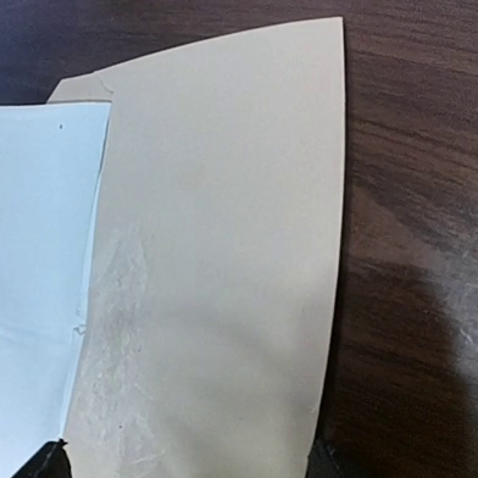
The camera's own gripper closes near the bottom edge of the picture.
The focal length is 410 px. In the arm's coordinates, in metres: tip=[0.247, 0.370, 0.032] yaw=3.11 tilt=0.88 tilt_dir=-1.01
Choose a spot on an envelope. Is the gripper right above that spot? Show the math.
Envelope: at (193, 413)
Going straight down, the gripper lands at: (227, 452)
Offset right in the picture: about -0.010 m
Offset up in the picture: about 0.011 m
Picture right, in the arm's axes = (cos(yaw), sin(yaw)) = (cos(3.11), sin(3.11)) = (-1.000, 0.032)
Picture up, in the arm's axes = (-sin(yaw), cos(yaw)) = (-0.032, -1.000)
Move = offset right * picture right + offset up * picture up = -0.010 * (-1.000, 0.032) + 0.011 * (-0.032, -1.000) = (0.010, -0.011) m
New position = tip + move = (0.247, 0.370) + (0.010, -0.011) = (0.257, 0.359) m
Length of the move = sqrt(0.010^2 + (-0.011)^2) = 0.015 m
Lined up (within 0.02 m)? 0.015 < 0.02, so yes
